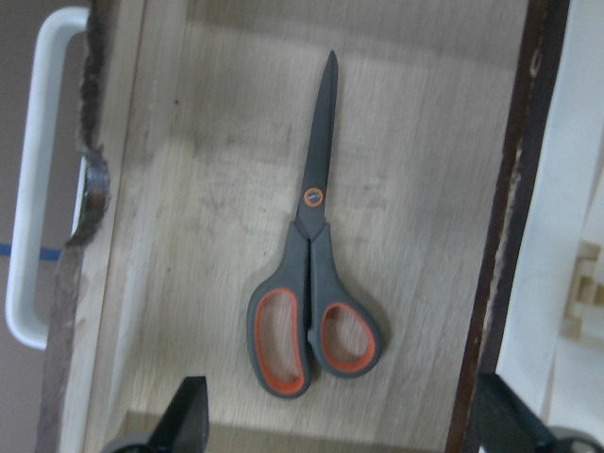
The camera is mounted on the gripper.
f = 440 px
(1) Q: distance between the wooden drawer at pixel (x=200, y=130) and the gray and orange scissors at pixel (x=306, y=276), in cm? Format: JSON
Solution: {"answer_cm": 10.5}
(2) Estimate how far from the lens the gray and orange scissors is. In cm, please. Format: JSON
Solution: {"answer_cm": 25.9}
